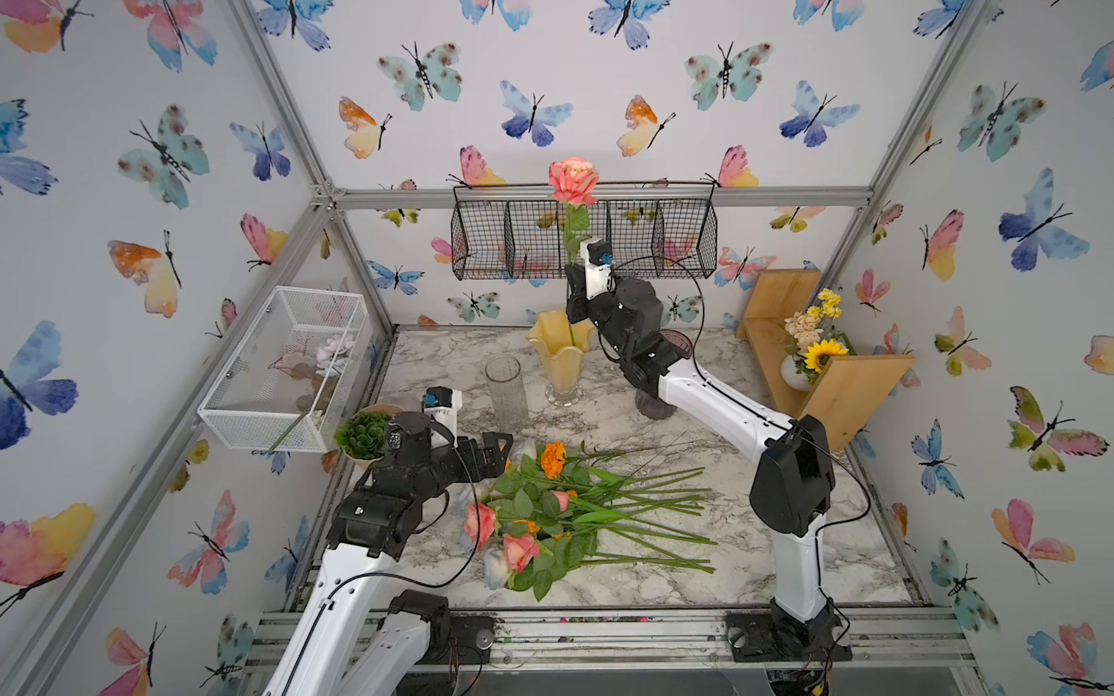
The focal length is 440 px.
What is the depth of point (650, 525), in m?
0.880
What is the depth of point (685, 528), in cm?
88.3
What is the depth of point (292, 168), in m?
0.867
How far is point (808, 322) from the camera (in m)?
0.892
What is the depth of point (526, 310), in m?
1.221
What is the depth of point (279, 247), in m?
0.829
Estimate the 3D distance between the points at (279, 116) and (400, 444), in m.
0.717
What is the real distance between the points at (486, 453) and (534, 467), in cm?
26.1
